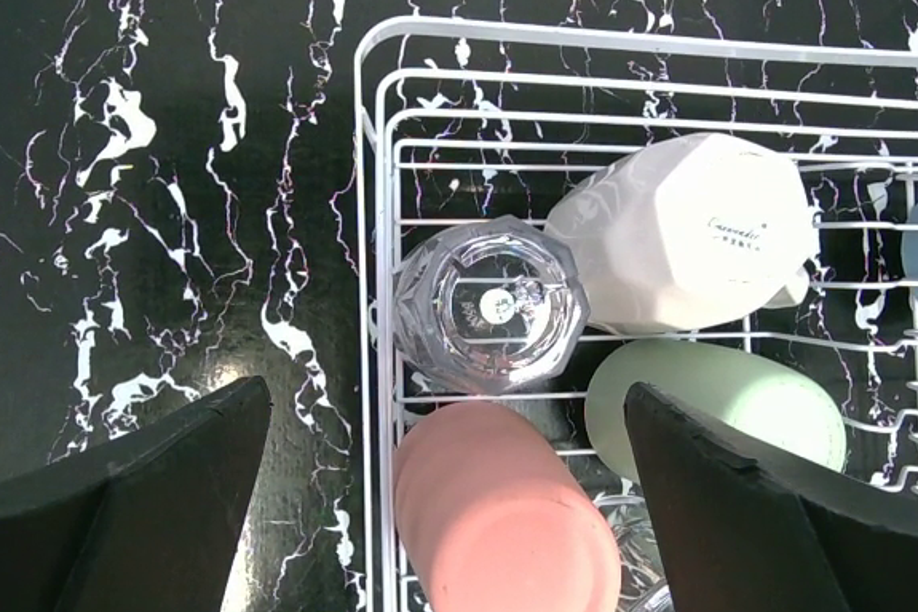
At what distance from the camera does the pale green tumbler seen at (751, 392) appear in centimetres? 22.3 cm
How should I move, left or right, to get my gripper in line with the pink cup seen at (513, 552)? right
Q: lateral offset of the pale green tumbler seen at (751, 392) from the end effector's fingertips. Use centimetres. right 10.7 cm
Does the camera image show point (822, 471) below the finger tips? yes
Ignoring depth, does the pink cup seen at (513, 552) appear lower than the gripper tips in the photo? yes
